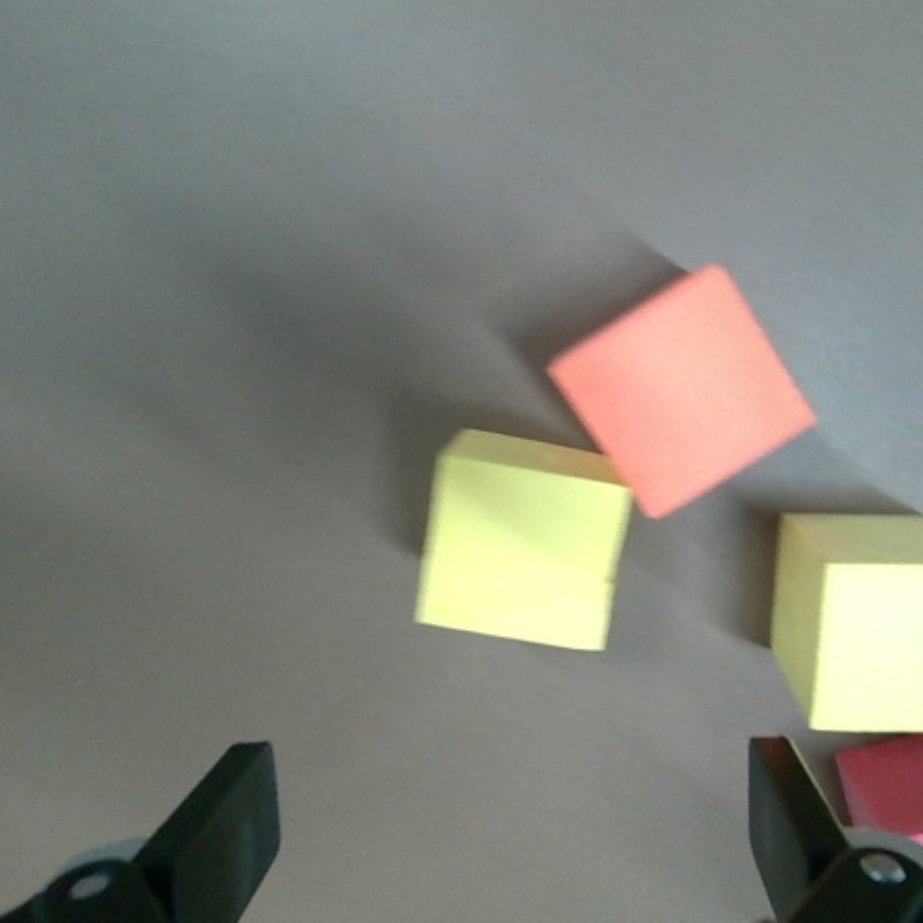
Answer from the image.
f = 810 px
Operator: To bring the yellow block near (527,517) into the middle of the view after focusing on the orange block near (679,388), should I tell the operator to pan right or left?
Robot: Left.
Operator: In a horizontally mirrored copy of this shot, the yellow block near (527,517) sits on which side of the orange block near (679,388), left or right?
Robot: Right.
